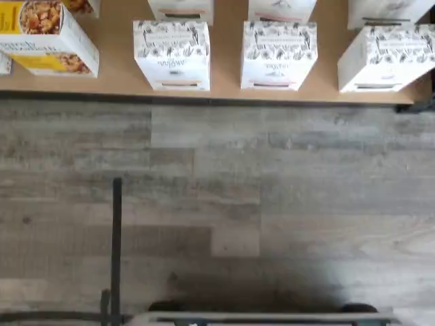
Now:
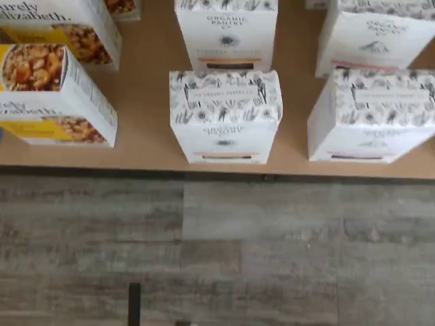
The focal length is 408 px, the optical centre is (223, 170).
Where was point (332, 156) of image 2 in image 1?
[254, 84]
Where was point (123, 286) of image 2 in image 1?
[108, 180]
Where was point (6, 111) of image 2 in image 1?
[21, 48]
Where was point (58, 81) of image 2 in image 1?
[58, 27]
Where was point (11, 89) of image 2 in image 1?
[27, 33]
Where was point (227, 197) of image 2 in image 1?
[184, 117]
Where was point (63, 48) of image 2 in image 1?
[60, 4]
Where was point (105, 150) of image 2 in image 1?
[91, 79]
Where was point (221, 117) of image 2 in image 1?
[168, 53]
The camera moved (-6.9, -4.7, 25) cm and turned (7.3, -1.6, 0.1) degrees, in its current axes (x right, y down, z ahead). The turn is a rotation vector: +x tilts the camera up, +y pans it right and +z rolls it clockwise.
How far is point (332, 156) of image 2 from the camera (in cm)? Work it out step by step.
Match in image 1: (254, 84)
Lens distortion: small
With the camera's turn undone = (254, 84) rotated by (-7.3, 1.6, -0.1) degrees = (265, 137)
Parallax in x = 265 − 332 = -67 px
Pixels from centre = 265 − 223 = 42 px
Depth = (focal length × move right − pixels from centre × move ahead) ÷ parallax = (408 × (-6.9) − 42 × 25) ÷ (-67) = (-2815.2 − 1050) ÷ (-67) = -3865.2 ÷ (-67) = 57.7 cm
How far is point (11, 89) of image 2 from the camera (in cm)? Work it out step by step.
Match in image 1: (27, 33)
Lens distortion: small
With the camera's turn undone = (27, 33) rotated by (-7.3, 1.6, -0.1) degrees = (47, 90)
Parallax in x = 47 − 11 = 36 px
Pixels from centre = 47 − 223 = -176 px
Depth = (focal length × move right − pixels from centre × move ahead) ÷ parallax = (408 × (-6.9) − (-176) × 25) ÷ 36 = (-2815.2 − (-4400)) ÷ 36 = 1584.8 ÷ 36 = 44.0 cm
